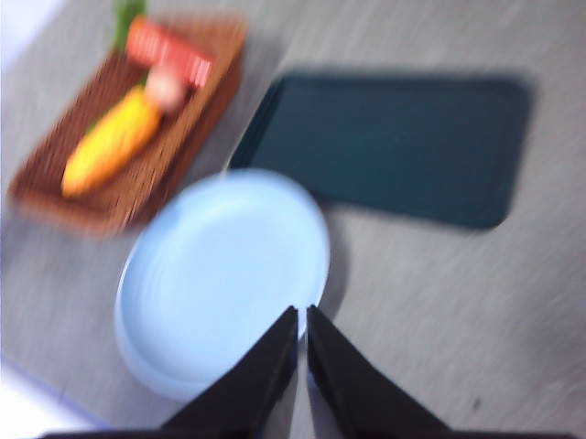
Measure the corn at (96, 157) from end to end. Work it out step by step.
Physical span ≈ 14.4 cm
Opposite edges: (62, 192), (152, 102)
Span in the image = √((152 − 62)² + (192 − 102)²) = 127 px
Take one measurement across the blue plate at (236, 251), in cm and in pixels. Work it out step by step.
Physical span ≈ 20.2 cm
Opposite edges: (116, 335), (322, 217)
Span in the image = √((322 − 116)² + (335 − 217)²) = 237 px
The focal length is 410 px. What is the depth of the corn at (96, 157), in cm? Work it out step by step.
Distance = focal length × physical span ÷ span in the image = 410 × 14.4 ÷ 127 = 46.5 cm
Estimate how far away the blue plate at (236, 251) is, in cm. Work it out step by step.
Distance = focal length × physical span ÷ span in the image = 410 × 20.2 ÷ 237 = 34.9 cm
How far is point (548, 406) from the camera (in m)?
0.252
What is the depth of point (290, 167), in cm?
40.9
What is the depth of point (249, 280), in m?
0.365
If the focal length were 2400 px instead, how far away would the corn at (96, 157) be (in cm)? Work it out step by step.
Distance = focal length × physical span ÷ span in the image = 2400 × 14.4 ÷ 127 = 272.1 cm
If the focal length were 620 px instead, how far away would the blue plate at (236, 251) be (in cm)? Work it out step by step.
Distance = focal length × physical span ÷ span in the image = 620 × 20.2 ÷ 237 = 52.8 cm
